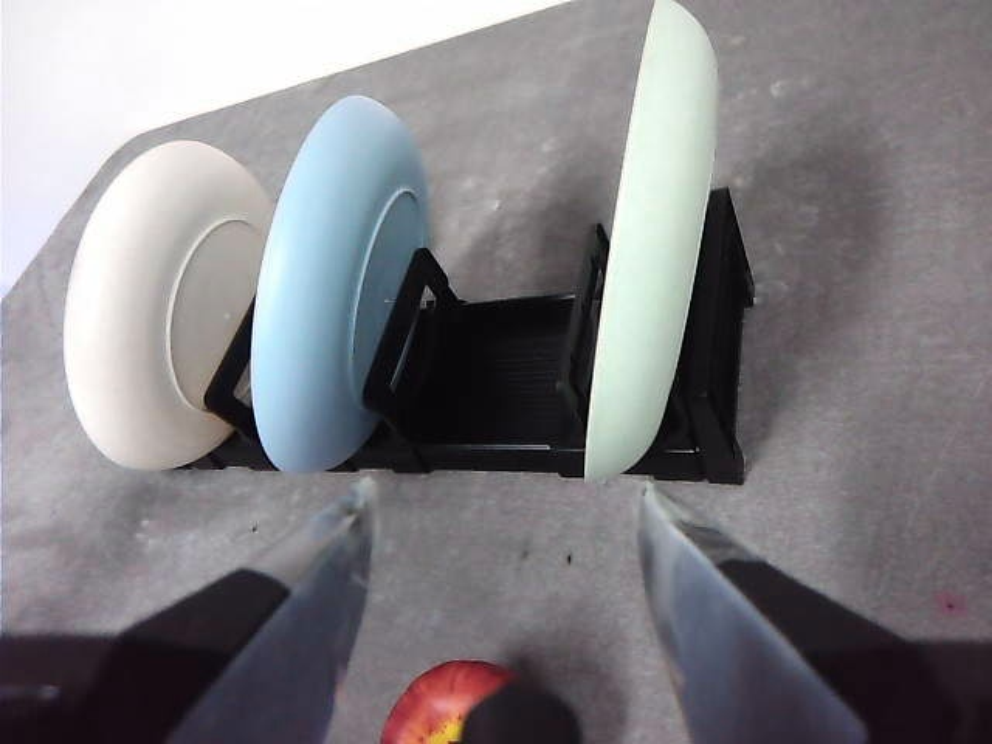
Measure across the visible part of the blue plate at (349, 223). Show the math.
Real size ≈ 17.8 cm
Opposite edges: (284, 468), (384, 107)
Size in the image = √((384 - 284)² + (468 - 107)²) = 375 px
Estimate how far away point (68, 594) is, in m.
0.48
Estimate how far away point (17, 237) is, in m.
0.95
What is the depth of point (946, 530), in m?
0.28
